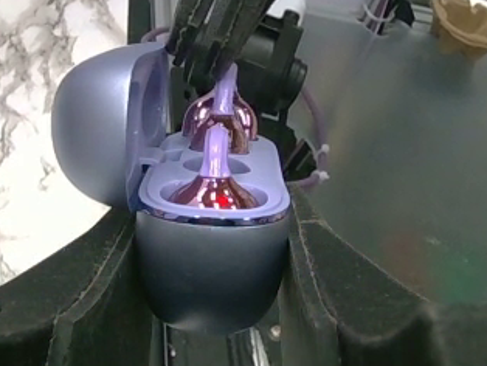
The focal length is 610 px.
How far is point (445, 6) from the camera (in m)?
0.837
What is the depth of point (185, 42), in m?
0.127
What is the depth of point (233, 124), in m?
0.136
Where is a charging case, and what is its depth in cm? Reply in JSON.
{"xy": [211, 262], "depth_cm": 11.1}
